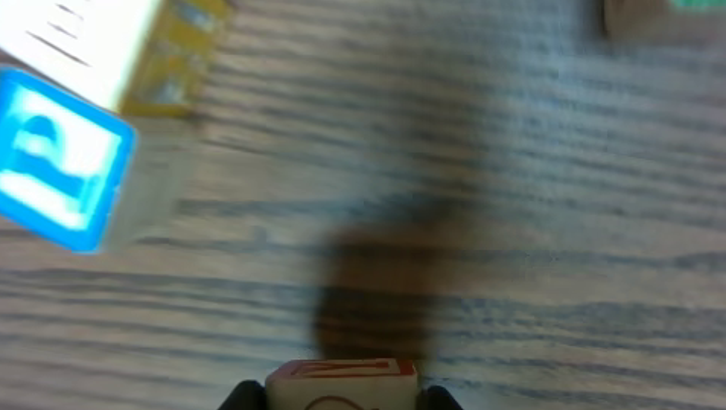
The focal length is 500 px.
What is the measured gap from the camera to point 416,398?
0.086m

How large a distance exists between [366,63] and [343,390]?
7.3cm

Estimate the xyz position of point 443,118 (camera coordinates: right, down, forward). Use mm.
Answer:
(19, -20, 116)

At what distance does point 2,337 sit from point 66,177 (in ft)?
0.258

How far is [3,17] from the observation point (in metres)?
0.094

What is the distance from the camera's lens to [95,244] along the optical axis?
0.331 feet

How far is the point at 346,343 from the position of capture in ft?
0.416

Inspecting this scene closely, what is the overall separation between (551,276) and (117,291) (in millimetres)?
114

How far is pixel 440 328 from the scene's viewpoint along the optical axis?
0.122 metres

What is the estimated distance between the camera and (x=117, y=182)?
0.099 m

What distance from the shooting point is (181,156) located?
0.120m

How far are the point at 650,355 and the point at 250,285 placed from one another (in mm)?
100

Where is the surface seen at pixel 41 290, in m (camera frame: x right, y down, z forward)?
(-0.092, 0.024, 0.138)

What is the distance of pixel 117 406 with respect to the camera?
5.50 inches

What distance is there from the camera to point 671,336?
11.4 cm

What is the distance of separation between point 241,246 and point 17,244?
6.7 cm

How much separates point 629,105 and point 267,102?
0.271 feet

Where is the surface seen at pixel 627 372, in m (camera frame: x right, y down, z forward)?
(0.064, 0.040, 0.117)
